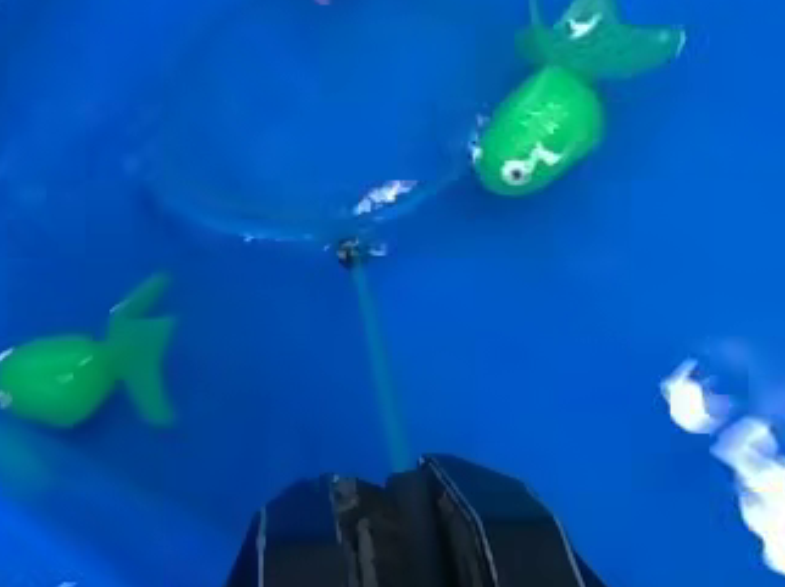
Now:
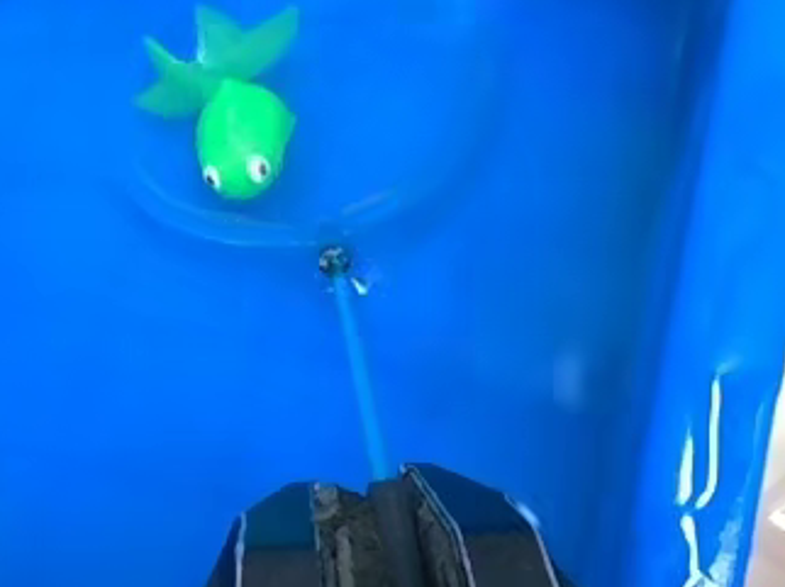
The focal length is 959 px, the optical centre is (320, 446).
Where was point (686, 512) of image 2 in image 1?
moved
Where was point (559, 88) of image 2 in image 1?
out of view
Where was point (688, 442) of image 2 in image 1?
moved
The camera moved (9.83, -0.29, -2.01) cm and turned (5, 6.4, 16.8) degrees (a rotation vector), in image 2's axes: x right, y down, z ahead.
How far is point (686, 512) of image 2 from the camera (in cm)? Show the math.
Match in image 1: it moved, so can't triangulate
Depth by eye ~ 9.4 cm
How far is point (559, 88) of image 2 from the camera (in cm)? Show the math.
Match in image 1: out of view, so can't triangulate
Depth by eye ~ 15.9 cm
